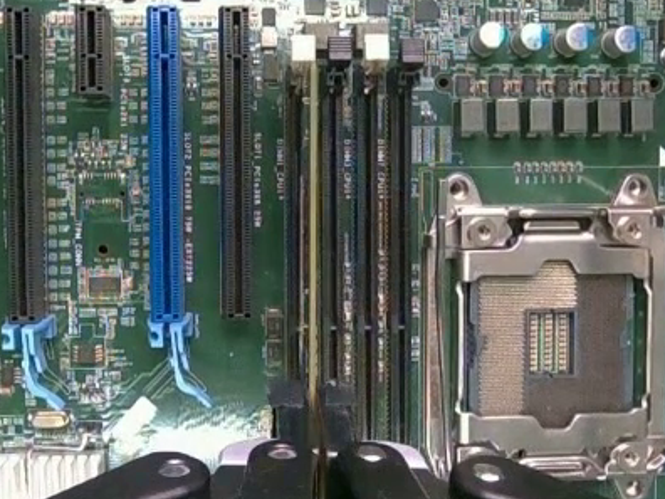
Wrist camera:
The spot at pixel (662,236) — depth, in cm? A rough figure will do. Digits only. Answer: 22
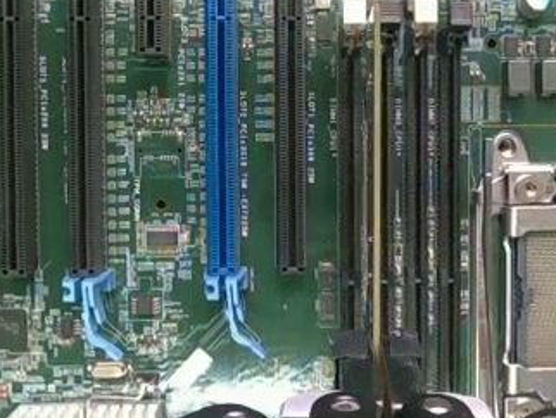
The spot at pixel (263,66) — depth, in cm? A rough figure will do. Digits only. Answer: 21
